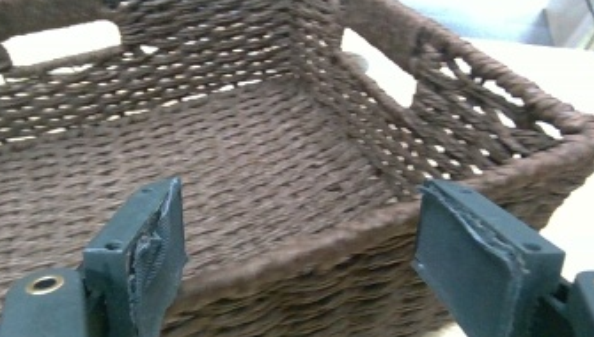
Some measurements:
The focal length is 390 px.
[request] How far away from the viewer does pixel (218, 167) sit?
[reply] It's roughly 287 millimeters from the lens.
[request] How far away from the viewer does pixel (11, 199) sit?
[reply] It's roughly 260 millimeters from the lens.
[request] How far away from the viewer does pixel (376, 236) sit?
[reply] It's roughly 119 millimeters from the lens.
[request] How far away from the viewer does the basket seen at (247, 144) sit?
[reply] It's roughly 304 millimeters from the lens.
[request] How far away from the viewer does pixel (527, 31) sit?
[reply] It's roughly 1602 millimeters from the lens.
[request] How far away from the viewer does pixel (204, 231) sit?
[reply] It's roughly 248 millimeters from the lens.
